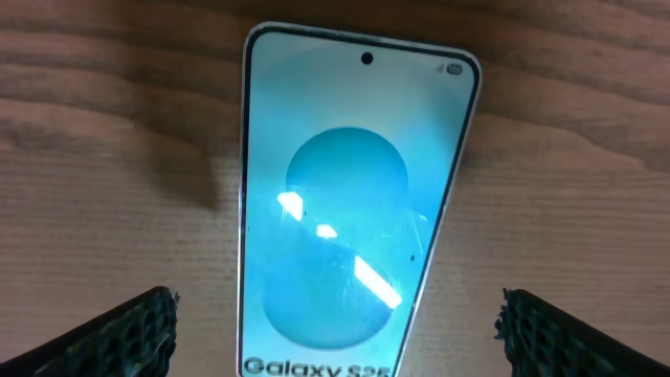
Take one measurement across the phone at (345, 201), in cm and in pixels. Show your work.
Physical size ≈ 7.0 cm
Endpoints: (240, 198), (444, 205)
Size in pixels = sqrt((444 - 240)^2 + (205 - 198)^2) = 204 px
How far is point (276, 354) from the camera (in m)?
0.141
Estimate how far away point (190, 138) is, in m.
0.112
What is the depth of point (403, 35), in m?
0.103
